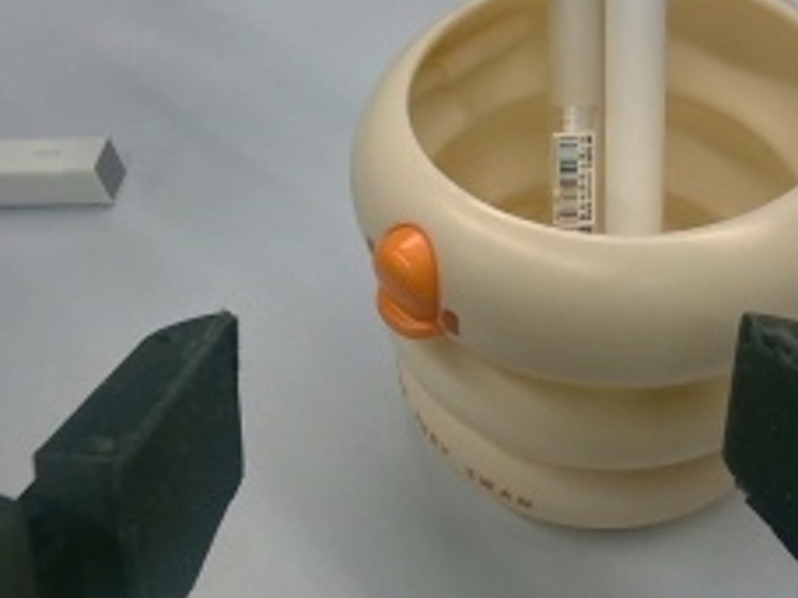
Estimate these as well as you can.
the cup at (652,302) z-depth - 11.6 cm
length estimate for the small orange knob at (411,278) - 2.0 cm
